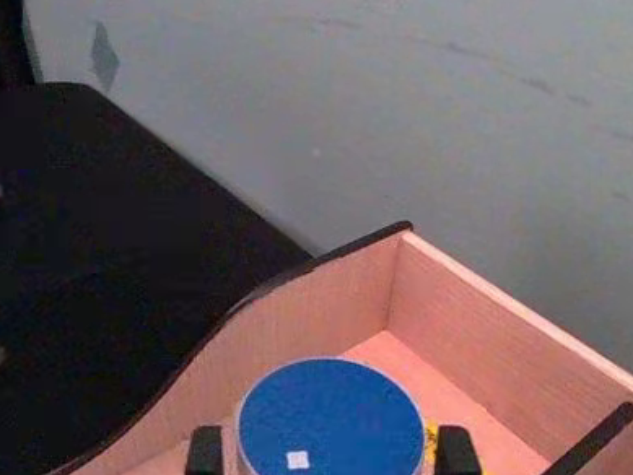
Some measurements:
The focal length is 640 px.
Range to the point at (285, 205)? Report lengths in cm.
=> 50.0
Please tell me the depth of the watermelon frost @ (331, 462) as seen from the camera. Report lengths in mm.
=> 143
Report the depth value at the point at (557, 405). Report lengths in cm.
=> 22.8
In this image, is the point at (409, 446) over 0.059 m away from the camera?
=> yes
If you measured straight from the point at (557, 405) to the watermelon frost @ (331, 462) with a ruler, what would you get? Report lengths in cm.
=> 11.9
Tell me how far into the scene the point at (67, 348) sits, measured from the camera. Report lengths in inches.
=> 15.3
